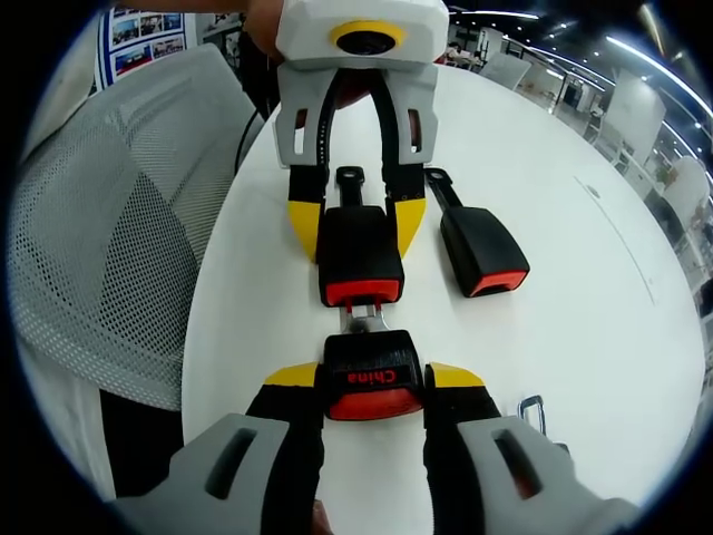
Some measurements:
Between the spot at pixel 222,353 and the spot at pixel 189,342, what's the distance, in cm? 3.0 cm.
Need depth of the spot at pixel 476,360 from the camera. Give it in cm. 13.1 cm.
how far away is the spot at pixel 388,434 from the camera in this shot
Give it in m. 0.107 m.
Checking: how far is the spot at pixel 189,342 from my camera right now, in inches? 5.0 in.
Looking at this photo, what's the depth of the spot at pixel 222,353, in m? 0.126 m.
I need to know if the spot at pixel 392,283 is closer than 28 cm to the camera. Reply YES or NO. YES.
